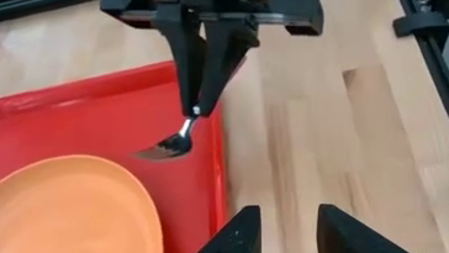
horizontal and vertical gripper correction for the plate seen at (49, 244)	221 millimeters to the left, then 169 millimeters down.
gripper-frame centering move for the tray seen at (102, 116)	198 millimeters to the left, then 65 millimeters down.
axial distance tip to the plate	258 millimeters.
